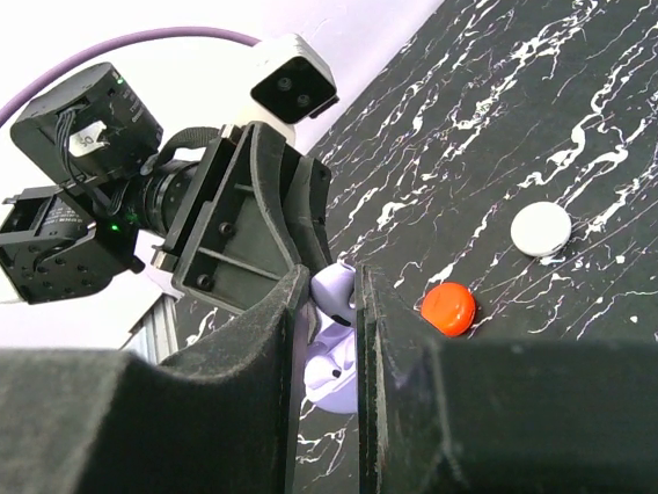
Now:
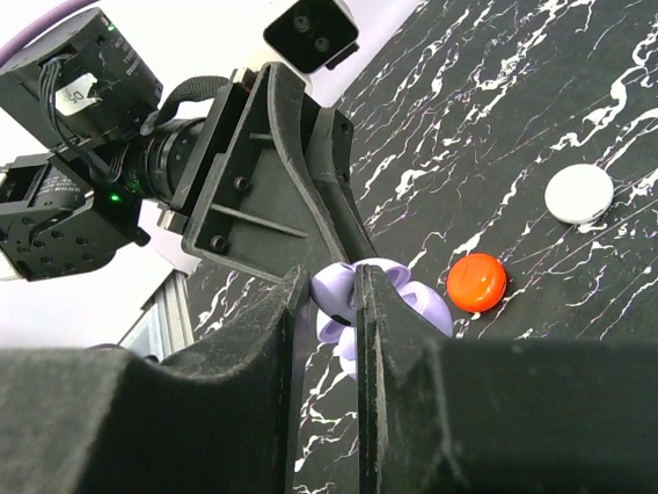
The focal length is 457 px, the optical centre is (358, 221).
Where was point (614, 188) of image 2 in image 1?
[572, 224]
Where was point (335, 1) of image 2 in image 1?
[315, 65]
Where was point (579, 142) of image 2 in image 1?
[543, 180]
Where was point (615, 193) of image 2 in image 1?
[573, 228]
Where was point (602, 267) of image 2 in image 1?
[561, 297]
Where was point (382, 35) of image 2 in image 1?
[369, 73]
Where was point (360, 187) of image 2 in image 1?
[344, 217]
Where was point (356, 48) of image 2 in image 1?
[336, 100]
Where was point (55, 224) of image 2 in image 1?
[58, 252]
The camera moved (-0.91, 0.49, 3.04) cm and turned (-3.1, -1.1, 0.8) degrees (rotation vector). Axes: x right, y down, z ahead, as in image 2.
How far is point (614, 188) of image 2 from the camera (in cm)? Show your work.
Same point in image 1: (572, 224)
Lens distortion: small
With the camera's turn undone = (572, 224) rotated by (3.1, 1.1, -0.8) degrees = (583, 196)
Shift in x = 583 - 614 = -31 px
Pixels from centre = 583 - 358 = 225 px
Depth = (focal length * move right - pixels from centre * move ahead) / shift = (457 * (-0.91) - 225 * 3.04) / (-31) = (-415.87 - 684) / (-31) = -1099.87 / (-31) = 35.5 cm
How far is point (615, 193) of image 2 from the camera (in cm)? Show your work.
Same point in image 1: (573, 228)
Lens distortion: small
With the camera's turn undone = (573, 228) rotated by (3.1, 1.1, -0.8) degrees = (584, 200)
Shift in x = 584 - 615 = -31 px
Pixels from centre = 584 - 358 = 226 px
Depth = (focal length * move right - pixels from centre * move ahead) / shift = (457 * (-0.91) - 226 * 3.04) / (-31) = (-415.87 - 687.04) / (-31) = -1102.91 / (-31) = 35.6 cm
